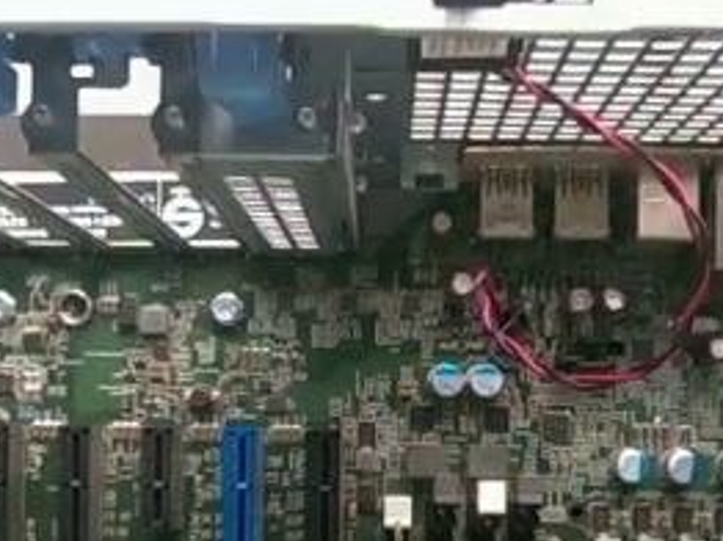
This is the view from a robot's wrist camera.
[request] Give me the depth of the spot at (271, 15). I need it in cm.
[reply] 13.1
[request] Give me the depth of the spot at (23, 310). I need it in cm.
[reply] 27.9
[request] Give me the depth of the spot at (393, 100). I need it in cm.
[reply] 21.4
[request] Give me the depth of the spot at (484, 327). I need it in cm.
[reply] 27.6
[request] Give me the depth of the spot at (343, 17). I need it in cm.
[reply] 13.1
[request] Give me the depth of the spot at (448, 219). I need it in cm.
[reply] 26.8
